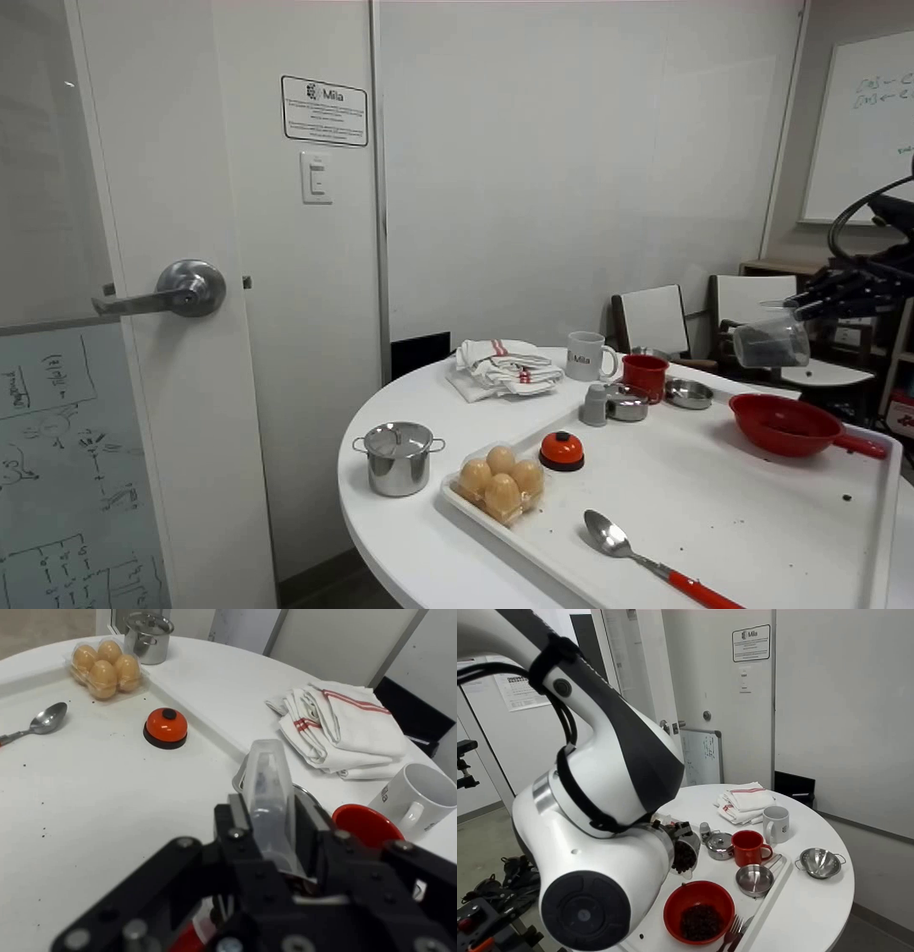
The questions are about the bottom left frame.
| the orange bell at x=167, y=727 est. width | 6.5 cm |
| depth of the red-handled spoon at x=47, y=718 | 50.2 cm |
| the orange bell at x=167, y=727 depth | 52.3 cm |
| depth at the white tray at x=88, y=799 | 45.2 cm |
